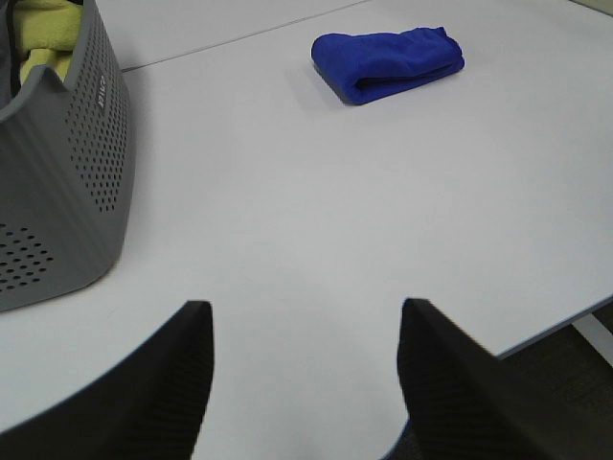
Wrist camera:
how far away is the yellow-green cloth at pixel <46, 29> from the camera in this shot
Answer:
470 mm
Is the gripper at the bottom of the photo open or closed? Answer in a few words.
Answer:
The gripper is open
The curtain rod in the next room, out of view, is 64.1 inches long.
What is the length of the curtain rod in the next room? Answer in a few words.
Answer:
64.1 inches
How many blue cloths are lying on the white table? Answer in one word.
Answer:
One
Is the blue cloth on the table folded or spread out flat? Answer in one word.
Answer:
Folded
